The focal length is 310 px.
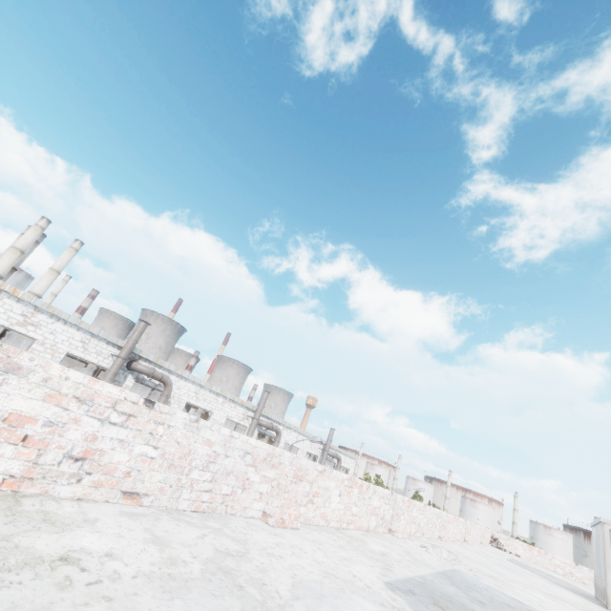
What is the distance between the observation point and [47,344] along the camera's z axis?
56.8 feet

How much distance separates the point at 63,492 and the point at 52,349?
1996 cm

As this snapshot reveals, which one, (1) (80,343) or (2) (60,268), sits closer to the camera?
(1) (80,343)

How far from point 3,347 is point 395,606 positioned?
12.0ft

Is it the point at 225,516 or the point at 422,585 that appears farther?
the point at 422,585

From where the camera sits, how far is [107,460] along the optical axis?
2416mm

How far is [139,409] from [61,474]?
0.63 metres

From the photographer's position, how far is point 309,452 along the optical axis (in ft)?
119

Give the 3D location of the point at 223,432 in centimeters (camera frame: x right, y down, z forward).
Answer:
(-88, 137, 328)

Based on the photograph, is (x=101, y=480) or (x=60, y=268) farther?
(x=60, y=268)

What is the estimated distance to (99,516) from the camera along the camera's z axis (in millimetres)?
2135

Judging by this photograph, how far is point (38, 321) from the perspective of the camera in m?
17.0

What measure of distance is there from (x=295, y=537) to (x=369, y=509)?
306 centimetres

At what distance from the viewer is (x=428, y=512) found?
8.87 m

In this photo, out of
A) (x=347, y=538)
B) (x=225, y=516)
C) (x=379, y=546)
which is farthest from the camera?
(x=379, y=546)

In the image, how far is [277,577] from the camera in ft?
7.55

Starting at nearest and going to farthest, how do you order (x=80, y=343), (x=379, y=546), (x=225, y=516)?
1. (x=225, y=516)
2. (x=379, y=546)
3. (x=80, y=343)

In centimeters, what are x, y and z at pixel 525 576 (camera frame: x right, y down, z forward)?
(653, 804, 907)

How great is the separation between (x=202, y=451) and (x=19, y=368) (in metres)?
1.73

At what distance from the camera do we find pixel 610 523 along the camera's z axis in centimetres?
948

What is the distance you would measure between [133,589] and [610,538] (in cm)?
1412

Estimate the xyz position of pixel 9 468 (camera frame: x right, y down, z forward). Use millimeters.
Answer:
(-1918, 1053, 1977)

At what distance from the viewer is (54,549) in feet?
5.19
